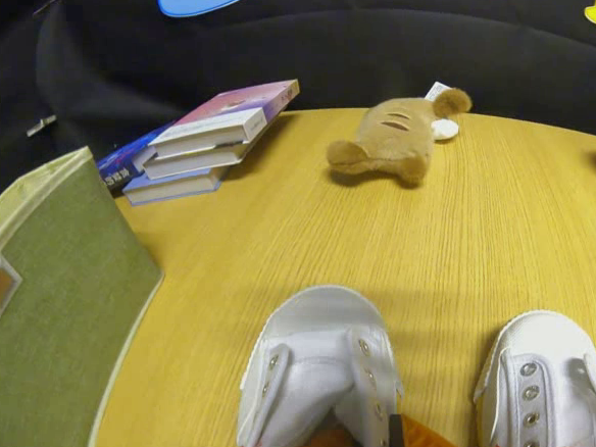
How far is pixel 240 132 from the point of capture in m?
0.405

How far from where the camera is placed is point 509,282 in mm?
231

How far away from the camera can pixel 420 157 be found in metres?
0.365

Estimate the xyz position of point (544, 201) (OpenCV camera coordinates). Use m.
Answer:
(0.270, -0.043, 0.305)

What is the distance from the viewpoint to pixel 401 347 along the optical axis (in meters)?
0.212

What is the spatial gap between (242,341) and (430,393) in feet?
0.504

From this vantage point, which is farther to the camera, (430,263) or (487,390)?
(430,263)

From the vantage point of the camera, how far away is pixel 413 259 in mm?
279

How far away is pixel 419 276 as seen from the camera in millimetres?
263

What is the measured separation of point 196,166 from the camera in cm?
45.2

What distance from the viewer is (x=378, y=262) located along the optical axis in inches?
11.33

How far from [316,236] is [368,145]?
13.6 centimetres

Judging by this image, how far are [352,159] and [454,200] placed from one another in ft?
0.410

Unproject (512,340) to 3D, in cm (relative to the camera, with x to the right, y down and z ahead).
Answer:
(12.2, 7.5, 15.2)

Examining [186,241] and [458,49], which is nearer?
[186,241]

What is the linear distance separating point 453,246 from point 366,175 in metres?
0.173

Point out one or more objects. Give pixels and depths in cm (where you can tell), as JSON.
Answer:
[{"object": "green box", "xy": [39, 315]}, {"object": "counter", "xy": [438, 233], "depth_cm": 30.0}]

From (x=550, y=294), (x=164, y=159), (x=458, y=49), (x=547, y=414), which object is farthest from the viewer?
(x=458, y=49)
